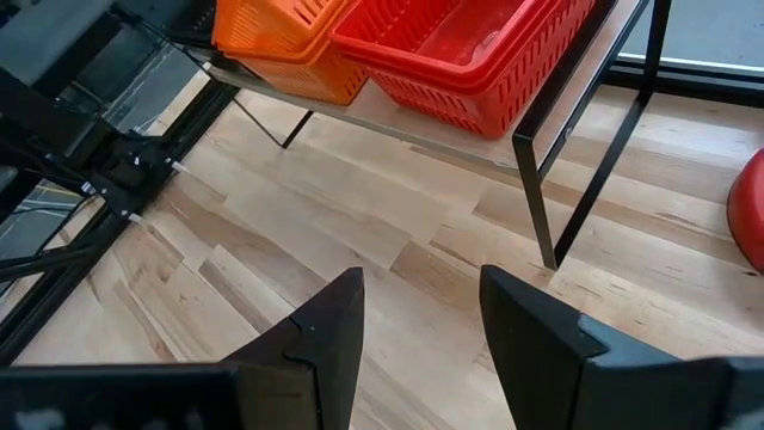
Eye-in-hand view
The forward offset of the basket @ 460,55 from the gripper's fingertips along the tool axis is 19.2 centimeters.
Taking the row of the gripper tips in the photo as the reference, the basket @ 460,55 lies above it.
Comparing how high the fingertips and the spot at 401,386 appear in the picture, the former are higher.
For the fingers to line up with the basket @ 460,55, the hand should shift 3.8 centimeters right.
